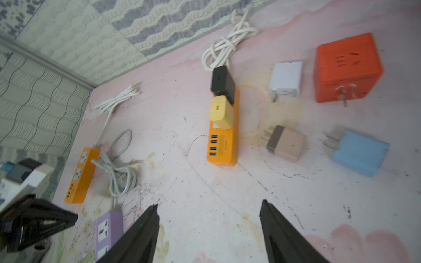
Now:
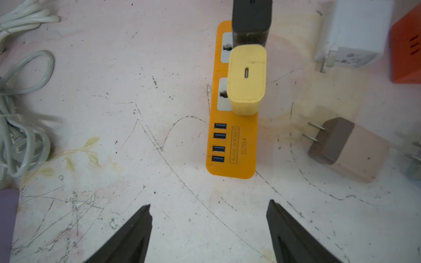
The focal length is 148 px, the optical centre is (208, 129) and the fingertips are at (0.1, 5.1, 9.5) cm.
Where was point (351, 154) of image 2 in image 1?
[282, 144]
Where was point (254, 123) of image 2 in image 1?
[231, 133]
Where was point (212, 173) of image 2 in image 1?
[209, 162]
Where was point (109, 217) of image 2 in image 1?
[157, 198]
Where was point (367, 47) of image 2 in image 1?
[290, 86]
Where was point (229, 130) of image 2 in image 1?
[218, 138]
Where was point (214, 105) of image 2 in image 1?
[211, 126]
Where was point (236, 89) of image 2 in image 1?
[213, 115]
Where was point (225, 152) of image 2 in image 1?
[216, 150]
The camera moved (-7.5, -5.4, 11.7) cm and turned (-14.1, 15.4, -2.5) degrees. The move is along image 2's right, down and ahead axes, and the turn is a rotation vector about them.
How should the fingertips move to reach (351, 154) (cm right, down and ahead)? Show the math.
Match in image 1: (282, 144)
Lens distortion: small
With the camera's turn undone = (282, 144) rotated by (14.1, -15.4, 2.5) degrees = (237, 110)
Shift in x = 237 - 351 = -114 px
Pixels from centre = 237 - 208 = 29 px
Depth = (focal length · move right - pixels from centre · move ahead) / shift = (148 · (-7.5) - 29 · 11.7) / (-114) = (-1110 - 339.3) / (-114) = -1449.3 / (-114) = 12.7 cm
Right of the camera = (x - centre x) · depth / focal length = (351 - 208) · 12.7 / 148 = 12.3 cm
Down from the camera = (y - centre y) · depth / focal length = (154 - 129) · 12.7 / 148 = 2.1 cm
Offset = (right, down, depth) - fingertips = (12.3, 2.1, 12.7) - (0.1, 5.1, 9.5) = (12.2, -3.0, 3.2) cm
If I closed now, would that point be between the fingertips? no
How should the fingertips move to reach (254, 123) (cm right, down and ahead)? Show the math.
Match in image 1: (231, 133)
Lens distortion: small
With the camera's turn undone = (231, 133) rotated by (14.1, -15.4, 2.5) degrees = (191, 96)
Shift in x = 191 - 254 = -63 px
Pixels from centre = 191 - 208 = -17 px
Depth = (focal length · move right - pixels from centre · move ahead) / shift = (148 · (-7.5) - (-17) · 11.7) / (-63) = (-1110 - (-198.9)) / (-63) = -911.1 / (-63) = 14.5 cm
Right of the camera = (x - centre x) · depth / focal length = (254 - 208) · 14.5 / 148 = 4.5 cm
Down from the camera = (y - centre y) · depth / focal length = (123 - 129) · 14.5 / 148 = -0.6 cm
Offset = (right, down, depth) - fingertips = (4.5, -0.6, 14.5) - (0.1, 5.1, 9.5) = (4.4, -5.7, 5.0) cm
If I closed now, would that point be between the fingertips? no
